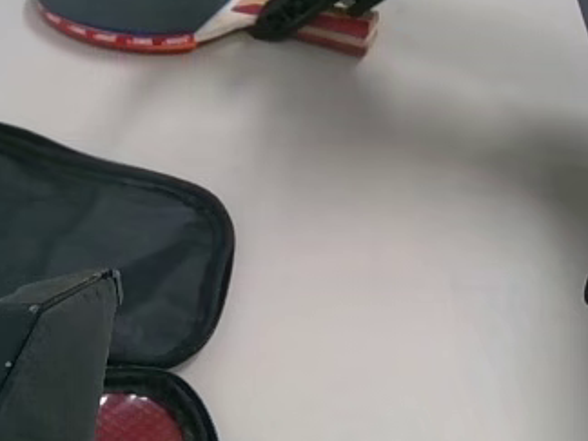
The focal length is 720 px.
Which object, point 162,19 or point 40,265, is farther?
point 162,19

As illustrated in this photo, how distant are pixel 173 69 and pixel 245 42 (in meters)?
0.055

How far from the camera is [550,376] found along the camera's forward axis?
30.6 centimetres

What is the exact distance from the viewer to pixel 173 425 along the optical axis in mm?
277

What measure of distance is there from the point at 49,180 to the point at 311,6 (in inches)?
7.82

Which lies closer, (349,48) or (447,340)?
(447,340)

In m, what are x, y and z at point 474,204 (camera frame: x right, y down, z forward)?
(0.096, -0.009, 0.378)

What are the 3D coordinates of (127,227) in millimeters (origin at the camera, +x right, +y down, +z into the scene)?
(-82, 4, 354)

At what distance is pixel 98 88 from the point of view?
0.452 metres

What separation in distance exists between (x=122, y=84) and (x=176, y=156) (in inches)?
3.26

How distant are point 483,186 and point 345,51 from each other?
0.145 m

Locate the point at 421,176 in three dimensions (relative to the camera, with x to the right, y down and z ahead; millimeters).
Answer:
(70, -24, 393)

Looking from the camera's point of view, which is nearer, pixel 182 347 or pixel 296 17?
pixel 182 347

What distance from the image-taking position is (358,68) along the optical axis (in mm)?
465

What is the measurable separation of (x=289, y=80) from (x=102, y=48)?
0.431 ft

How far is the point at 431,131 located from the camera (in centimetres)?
42.1

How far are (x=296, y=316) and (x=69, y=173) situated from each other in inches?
5.81

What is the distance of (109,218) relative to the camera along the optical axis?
35.7 cm

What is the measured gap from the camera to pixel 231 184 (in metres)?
0.389

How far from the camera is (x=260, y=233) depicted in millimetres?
362

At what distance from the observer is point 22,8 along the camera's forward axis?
1.722 feet
